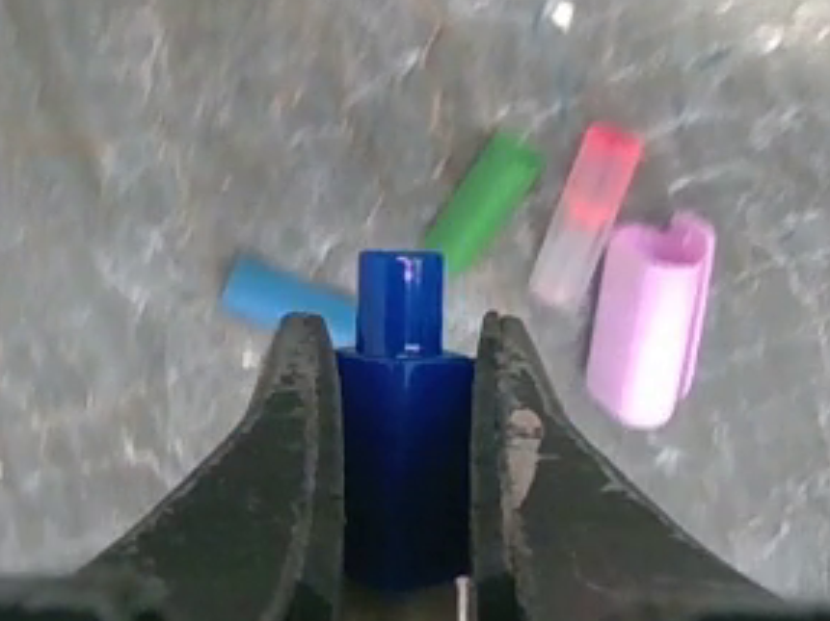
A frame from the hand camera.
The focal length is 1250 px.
1. To grasp the lilac cap at pixel (655, 272), what opening width is needed? No need to be exact.
2 centimetres
2. What's the real length of the lilac cap at pixel (655, 272), longest dimension? No need to be exact.
4 centimetres
3. Is the dark blue pen cap at pixel (400, 278) or the lilac cap at pixel (655, 272) the nearer one?
the dark blue pen cap
4. Taking depth into account, what's the distance between the lilac cap at pixel (655, 272) and the green cap at pixel (501, 177)? No need to be exact.
4 centimetres
